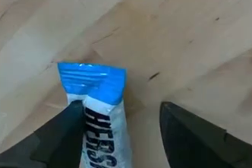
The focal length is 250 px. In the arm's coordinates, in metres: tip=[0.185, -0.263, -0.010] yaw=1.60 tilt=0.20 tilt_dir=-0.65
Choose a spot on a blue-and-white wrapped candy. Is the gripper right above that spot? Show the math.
Blue-and-white wrapped candy: pixel (96, 128)
Going straight down, the gripper lands at: (122, 111)
Error right in the image ≈ -0.010 m
Error up in the image ≈ 0.001 m
Image right, in the arm's axes = (cos(yaw), sin(yaw)) = (cos(1.60), sin(1.60)) = (-0.029, 1.000)
Image up, in the arm's axes = (-sin(yaw), cos(yaw)) = (-1.000, -0.029)
Move = error right · image right + error up · image up = -0.010 · (-0.029, 1.000) + 0.001 · (-1.000, -0.029) = (-0.001, -0.010) m
Target = tip + move = (0.185, -0.263) + (-0.001, -0.010) = (0.184, -0.273) m
Length of the move = √((-0.001)² + (-0.010)²) = 0.010 m
Lined up (within 0.02 m)? 0.010 < 0.02, so yes
